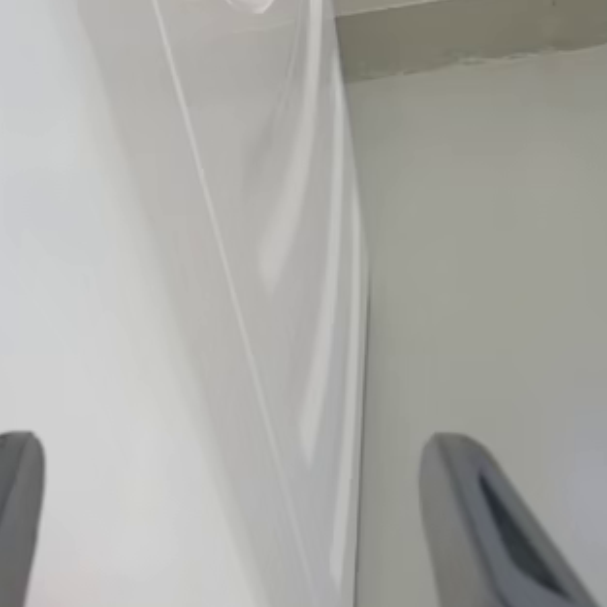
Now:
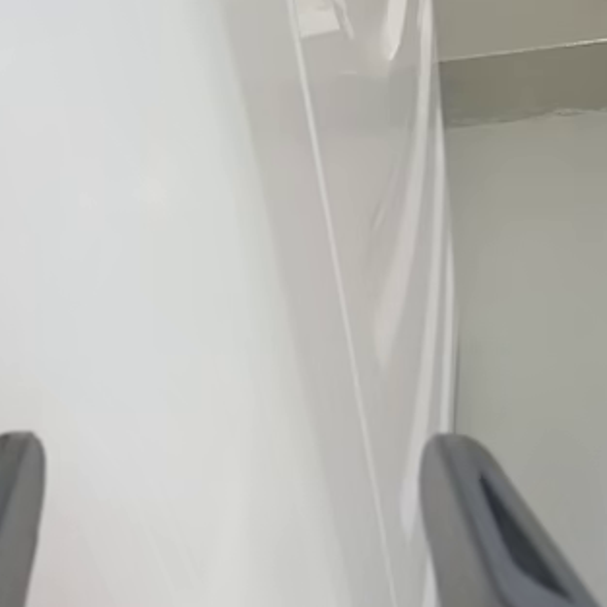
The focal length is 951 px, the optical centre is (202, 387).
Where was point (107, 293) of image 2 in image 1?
out of view
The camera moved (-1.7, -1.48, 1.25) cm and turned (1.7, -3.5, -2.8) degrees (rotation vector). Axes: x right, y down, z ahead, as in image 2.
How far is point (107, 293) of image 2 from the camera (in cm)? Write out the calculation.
Same point in image 1: out of view, so can't triangulate
Estimated depth ≈ 21.8 cm
